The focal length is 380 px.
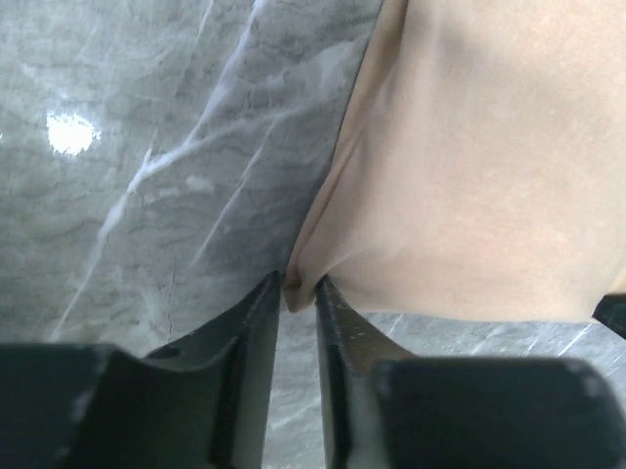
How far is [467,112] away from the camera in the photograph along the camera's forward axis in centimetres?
13.9

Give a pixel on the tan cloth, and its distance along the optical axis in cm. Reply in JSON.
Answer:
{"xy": [469, 176], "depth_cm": 15.2}

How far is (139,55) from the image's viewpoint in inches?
4.00

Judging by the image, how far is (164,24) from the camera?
0.100 metres

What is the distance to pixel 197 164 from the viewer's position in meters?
0.121

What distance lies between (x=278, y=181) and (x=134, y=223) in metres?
0.049

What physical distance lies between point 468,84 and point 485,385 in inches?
5.04

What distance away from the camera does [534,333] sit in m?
0.240

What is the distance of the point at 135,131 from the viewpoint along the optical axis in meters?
0.110

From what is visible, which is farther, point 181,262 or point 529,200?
point 529,200

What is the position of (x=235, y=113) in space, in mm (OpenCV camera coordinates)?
(-23, -38, 117)

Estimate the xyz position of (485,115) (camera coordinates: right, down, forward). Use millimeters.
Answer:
(65, -45, 142)

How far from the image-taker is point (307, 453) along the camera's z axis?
221mm

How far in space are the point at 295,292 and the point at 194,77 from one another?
0.086 meters

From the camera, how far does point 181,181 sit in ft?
0.399

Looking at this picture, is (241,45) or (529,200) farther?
(529,200)

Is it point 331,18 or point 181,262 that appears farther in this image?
point 181,262

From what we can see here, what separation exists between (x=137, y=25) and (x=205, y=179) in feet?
0.150
